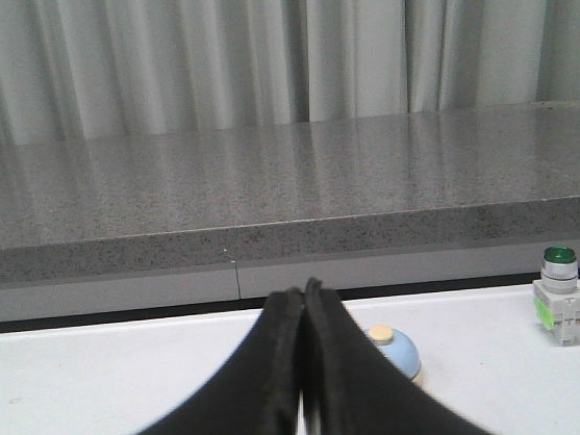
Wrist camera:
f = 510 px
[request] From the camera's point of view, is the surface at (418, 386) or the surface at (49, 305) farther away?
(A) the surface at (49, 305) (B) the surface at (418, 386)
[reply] A
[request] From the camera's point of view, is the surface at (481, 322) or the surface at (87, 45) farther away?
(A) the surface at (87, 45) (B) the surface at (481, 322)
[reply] A
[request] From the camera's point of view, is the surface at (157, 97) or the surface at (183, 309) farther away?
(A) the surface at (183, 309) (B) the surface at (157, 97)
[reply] B
